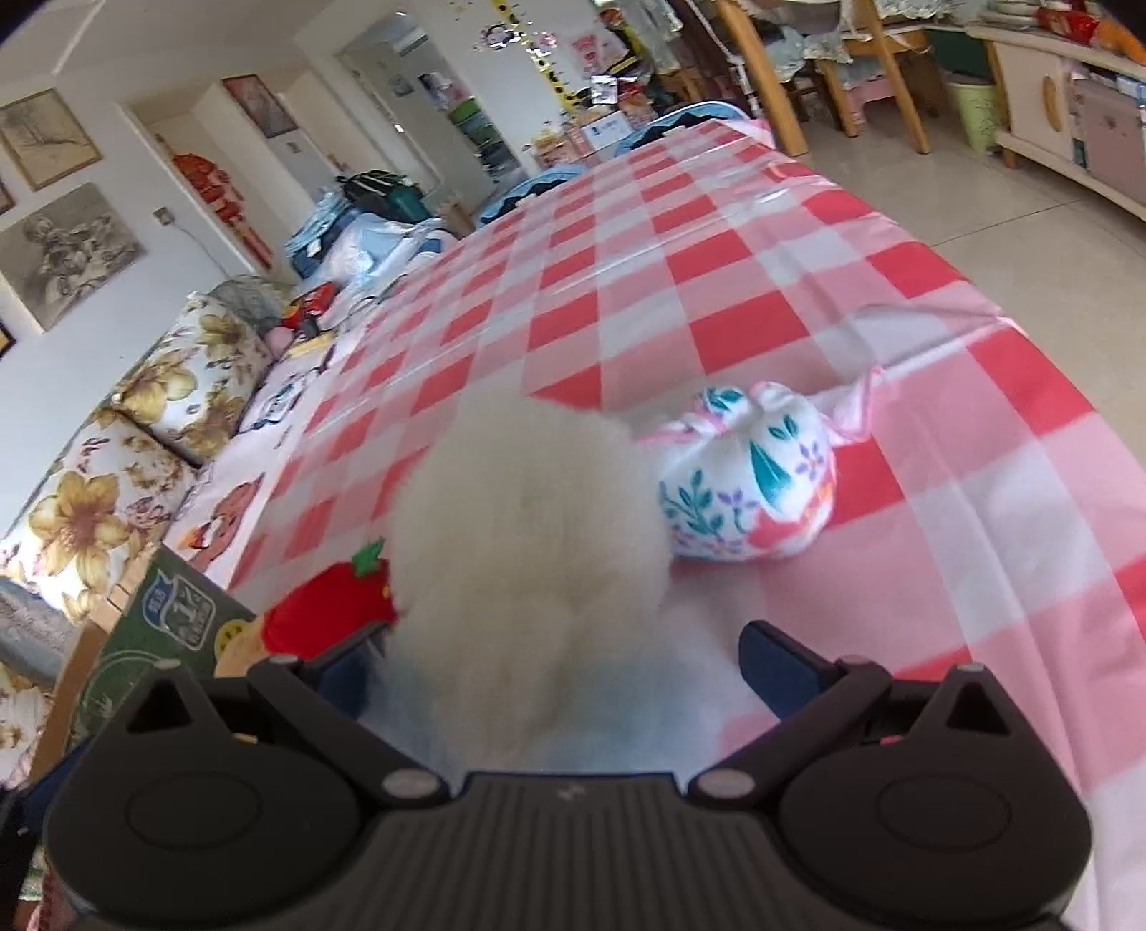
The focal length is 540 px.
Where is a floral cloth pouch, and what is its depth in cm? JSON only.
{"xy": [745, 488], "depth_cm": 13.0}
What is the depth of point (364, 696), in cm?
10.2
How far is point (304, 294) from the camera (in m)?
1.495
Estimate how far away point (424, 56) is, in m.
3.079
